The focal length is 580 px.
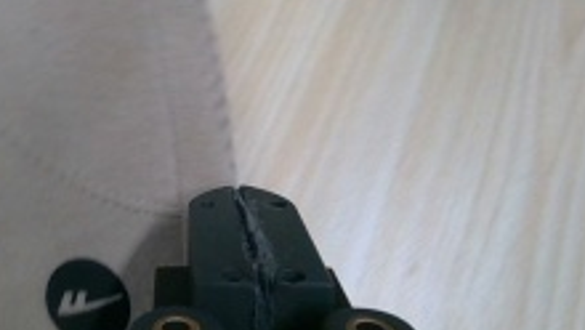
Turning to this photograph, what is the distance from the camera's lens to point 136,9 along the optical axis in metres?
0.145

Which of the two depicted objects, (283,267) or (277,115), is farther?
(277,115)

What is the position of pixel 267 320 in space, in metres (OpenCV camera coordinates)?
(-0.004, 0.021, 0.079)

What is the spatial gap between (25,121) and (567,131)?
0.148m

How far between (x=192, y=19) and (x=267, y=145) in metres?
0.040

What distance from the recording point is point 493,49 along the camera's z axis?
0.611 ft

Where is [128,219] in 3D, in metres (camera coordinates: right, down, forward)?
(-0.031, 0.010, 0.105)

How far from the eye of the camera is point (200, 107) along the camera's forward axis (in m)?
0.133

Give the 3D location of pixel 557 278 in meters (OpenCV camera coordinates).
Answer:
(0.064, 0.028, 0.155)

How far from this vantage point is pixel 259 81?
15.2cm

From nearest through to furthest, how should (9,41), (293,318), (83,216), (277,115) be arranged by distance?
(293,318), (83,216), (9,41), (277,115)

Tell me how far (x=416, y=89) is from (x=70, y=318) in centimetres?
11.5

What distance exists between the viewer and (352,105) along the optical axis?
158 mm

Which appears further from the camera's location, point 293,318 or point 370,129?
point 370,129

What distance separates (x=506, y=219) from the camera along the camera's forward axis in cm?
15.8

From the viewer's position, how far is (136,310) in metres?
0.093

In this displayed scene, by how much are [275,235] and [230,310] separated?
1.8 cm

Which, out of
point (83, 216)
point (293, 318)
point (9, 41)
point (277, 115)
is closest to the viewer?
point (293, 318)

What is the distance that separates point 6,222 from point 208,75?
0.217ft

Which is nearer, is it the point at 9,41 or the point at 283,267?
the point at 283,267

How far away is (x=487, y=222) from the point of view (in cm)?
15.6

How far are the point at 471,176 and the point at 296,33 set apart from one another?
60 mm

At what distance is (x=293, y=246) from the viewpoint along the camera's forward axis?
0.090 meters
